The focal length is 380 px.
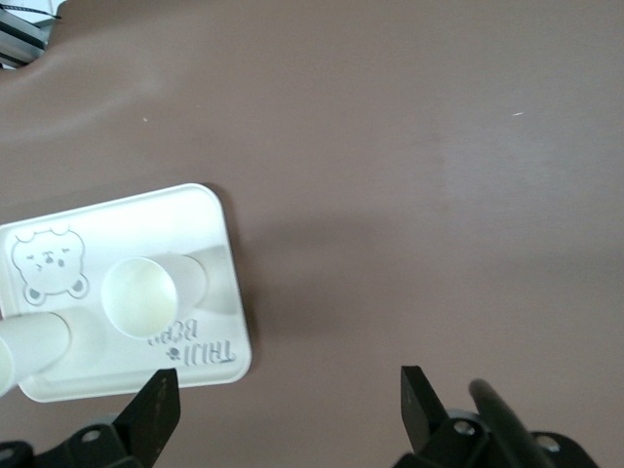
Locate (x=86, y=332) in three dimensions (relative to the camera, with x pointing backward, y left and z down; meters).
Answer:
(-0.452, 0.275, 0.118)

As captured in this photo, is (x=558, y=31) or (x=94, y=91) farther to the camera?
(x=94, y=91)

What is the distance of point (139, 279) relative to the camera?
1.265 feet

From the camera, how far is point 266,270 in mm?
405

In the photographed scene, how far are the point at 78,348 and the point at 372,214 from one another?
1.272ft

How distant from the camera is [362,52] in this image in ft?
1.213

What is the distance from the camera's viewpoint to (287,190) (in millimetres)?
395

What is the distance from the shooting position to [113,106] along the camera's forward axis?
42.3 cm

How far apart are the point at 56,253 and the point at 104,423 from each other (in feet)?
1.394

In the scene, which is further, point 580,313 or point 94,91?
point 94,91

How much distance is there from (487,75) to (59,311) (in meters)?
0.542

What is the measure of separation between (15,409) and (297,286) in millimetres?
412

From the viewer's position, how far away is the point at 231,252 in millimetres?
406

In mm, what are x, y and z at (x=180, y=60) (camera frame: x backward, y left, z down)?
(-404, 144, -188)

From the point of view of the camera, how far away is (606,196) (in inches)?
13.40

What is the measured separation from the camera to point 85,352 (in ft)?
1.488

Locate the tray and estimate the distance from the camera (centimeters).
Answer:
[219, 245], 41.0 centimeters
